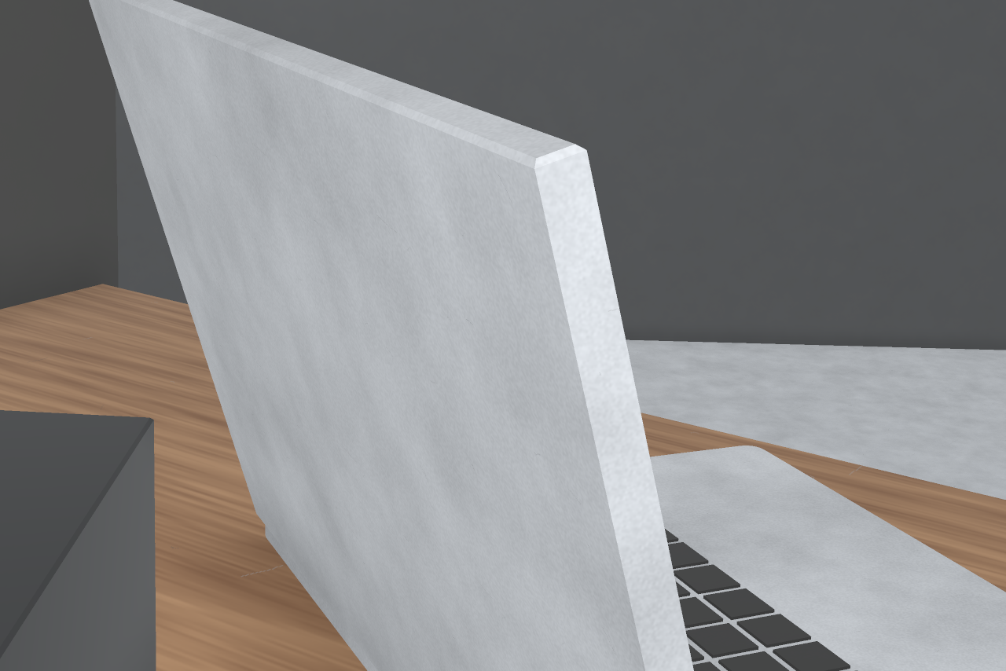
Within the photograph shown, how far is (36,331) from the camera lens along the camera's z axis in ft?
2.510

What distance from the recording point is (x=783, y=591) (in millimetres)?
495

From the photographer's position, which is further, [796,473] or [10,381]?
[10,381]

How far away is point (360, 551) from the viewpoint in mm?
401

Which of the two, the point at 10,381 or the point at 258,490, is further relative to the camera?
the point at 10,381

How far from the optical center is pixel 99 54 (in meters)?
0.825

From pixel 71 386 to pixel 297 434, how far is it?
301 mm

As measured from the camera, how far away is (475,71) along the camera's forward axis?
300.8 centimetres

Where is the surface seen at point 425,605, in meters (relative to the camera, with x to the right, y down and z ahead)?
(-0.018, 0.062, 0.355)

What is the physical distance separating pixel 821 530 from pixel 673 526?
2.08 inches

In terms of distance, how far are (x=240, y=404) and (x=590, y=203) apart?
0.981ft

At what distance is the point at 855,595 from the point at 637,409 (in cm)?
29.9

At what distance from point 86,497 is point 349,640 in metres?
0.132

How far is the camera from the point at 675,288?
3170 mm

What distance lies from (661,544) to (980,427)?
8.797 ft

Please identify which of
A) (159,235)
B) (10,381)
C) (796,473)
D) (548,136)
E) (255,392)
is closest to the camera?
(548,136)

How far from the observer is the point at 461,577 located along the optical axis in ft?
1.035

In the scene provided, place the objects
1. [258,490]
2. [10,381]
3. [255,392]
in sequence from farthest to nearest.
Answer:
1. [10,381]
2. [258,490]
3. [255,392]

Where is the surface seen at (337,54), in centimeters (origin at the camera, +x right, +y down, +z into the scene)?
(-31.9, -54.2, 297.5)

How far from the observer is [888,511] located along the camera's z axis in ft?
1.964

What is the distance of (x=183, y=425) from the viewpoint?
2.125 feet

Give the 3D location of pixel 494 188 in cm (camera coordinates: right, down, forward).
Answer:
(-0.1, -2.1, 21.9)
